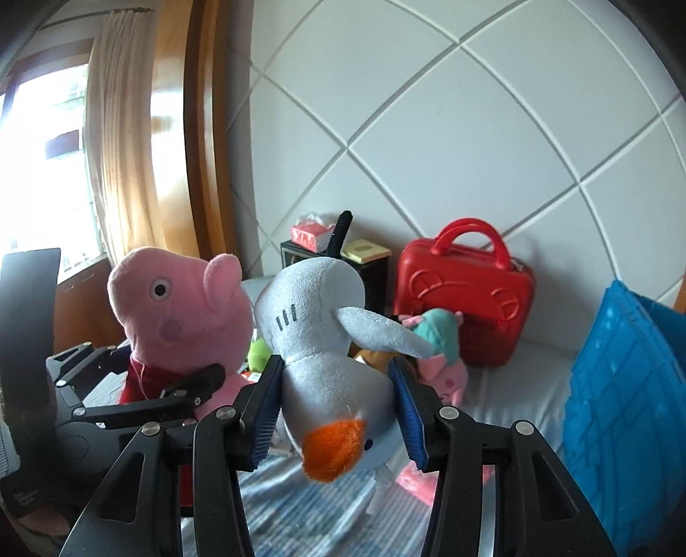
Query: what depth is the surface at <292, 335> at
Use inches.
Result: 4.7 in
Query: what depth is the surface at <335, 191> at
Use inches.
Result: 26.9 in
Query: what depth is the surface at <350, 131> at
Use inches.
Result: 23.1 in
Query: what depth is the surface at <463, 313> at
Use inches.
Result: 18.5 in
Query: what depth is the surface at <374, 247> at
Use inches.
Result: 24.4 in
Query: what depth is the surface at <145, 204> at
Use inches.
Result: 51.1 in
